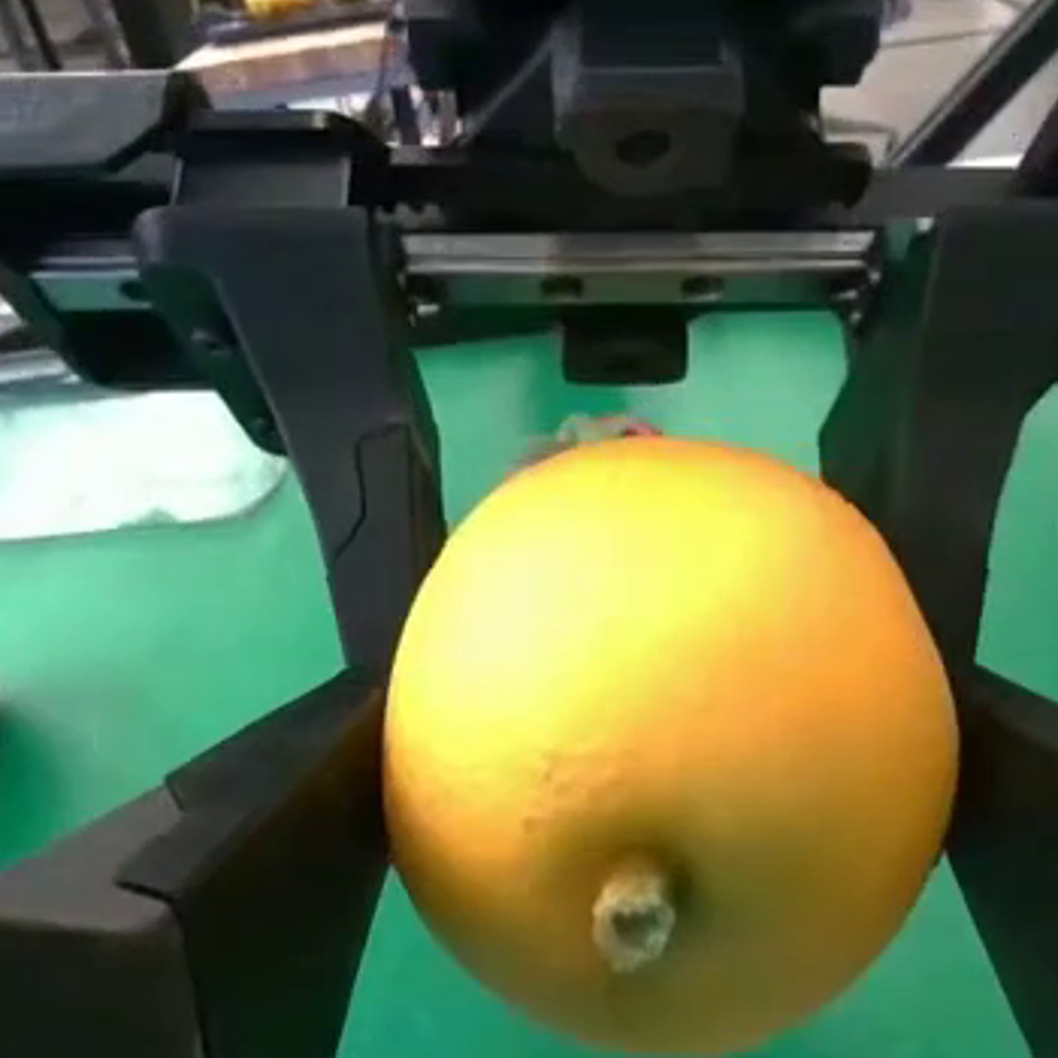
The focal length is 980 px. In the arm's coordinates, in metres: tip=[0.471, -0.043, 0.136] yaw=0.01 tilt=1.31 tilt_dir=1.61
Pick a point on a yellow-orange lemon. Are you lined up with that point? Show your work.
Yellow-orange lemon: pixel (669, 748)
Going straight down, the gripper lands at: (675, 712)
Error right in the image ≈ 0.000 m
Error up in the image ≈ -0.026 m
Image right, in the arm's axes = (cos(yaw), sin(yaw)) = (cos(0.01), sin(0.01)) = (1.000, 0.010)
Image up, in the arm's axes = (-sin(yaw), cos(yaw)) = (-0.010, 1.000)
Move = error right × image right + error up × image up = 0.000 × (1.000, 0.010) + (-0.026) × (-0.010, 1.000) = (0.000, -0.026) m
Goal = tip + move = (0.471, -0.043) + (0.000, -0.026) = (0.471, -0.069) m
Length of the move = √(0.000² + (-0.026)²) = 0.026 m
Lined up (within 0.02 m)? 0.026 ≥ 0.02, so no
